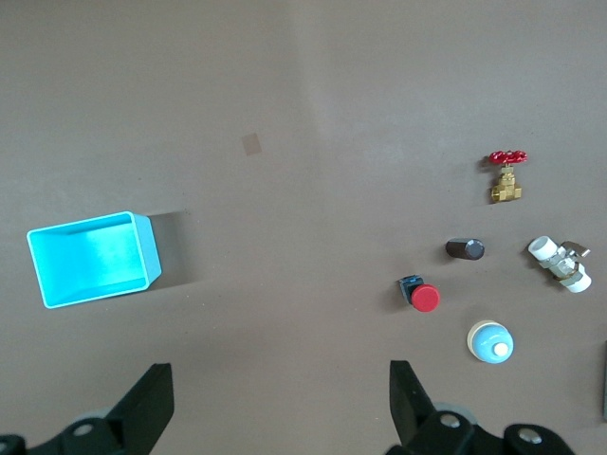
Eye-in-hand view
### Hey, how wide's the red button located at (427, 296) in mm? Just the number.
38

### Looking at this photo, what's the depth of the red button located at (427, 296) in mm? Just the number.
502

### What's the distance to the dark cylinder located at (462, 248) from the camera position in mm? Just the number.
522

